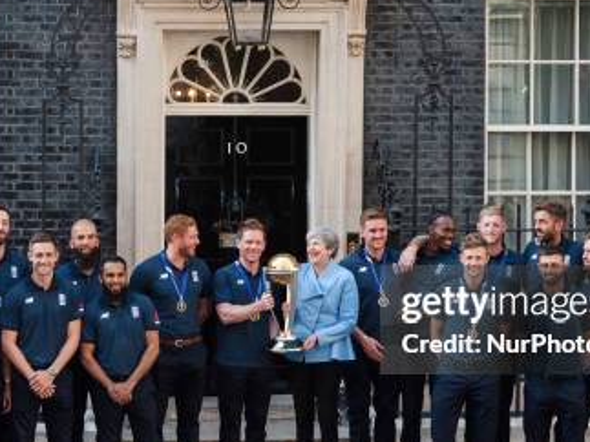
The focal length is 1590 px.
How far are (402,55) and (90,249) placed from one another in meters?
4.15

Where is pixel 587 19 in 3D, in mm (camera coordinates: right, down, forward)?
(2432, -1680, 13242)

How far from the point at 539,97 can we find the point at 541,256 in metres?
4.10

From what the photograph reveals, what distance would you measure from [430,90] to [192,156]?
6.54ft

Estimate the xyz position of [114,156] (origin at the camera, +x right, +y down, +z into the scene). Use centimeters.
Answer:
(-144, -52, 1268)

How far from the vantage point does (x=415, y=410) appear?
1018cm

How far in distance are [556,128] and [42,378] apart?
18.8ft

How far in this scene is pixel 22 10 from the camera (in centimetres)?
1259

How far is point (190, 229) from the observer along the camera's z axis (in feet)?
32.2

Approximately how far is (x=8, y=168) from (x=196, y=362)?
350cm

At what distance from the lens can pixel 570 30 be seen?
13.3m

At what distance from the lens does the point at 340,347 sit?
993 centimetres

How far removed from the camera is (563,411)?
9.45m

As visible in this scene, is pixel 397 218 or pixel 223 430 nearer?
pixel 223 430

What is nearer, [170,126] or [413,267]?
[413,267]

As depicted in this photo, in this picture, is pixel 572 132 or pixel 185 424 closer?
pixel 185 424

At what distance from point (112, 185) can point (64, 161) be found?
422 mm

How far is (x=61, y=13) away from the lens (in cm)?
1258

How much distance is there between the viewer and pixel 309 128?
42.5ft

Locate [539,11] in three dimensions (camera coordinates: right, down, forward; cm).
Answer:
(204, -174, 1323)

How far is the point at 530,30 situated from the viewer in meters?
13.2
